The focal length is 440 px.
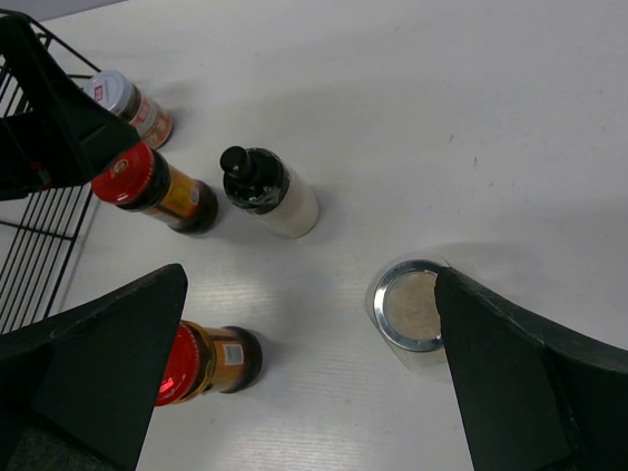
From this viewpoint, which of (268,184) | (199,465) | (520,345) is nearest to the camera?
(520,345)

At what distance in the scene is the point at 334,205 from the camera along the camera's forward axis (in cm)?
47.4

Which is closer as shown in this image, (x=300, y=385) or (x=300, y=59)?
(x=300, y=385)

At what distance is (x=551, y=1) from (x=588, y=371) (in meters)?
0.52

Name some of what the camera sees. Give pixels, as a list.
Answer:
- wide clear jar [410, 308]

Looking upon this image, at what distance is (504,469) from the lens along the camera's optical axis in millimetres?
91

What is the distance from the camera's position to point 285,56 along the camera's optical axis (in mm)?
544

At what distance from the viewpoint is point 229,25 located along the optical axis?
0.59m

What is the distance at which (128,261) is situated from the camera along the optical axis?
1.775 ft

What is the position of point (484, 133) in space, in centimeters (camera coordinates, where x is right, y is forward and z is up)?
(17.5, 44.1, 10.5)

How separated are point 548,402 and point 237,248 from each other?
44.4 cm

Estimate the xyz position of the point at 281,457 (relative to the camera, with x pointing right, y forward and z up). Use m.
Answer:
(-0.032, 0.428, -0.213)

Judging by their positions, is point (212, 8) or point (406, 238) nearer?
point (406, 238)

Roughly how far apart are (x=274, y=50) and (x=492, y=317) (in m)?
0.53

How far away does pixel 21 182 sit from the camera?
0.879ft

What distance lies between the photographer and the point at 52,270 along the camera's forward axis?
0.57 meters

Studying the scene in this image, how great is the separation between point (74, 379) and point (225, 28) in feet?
1.94

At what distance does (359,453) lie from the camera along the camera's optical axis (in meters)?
0.41
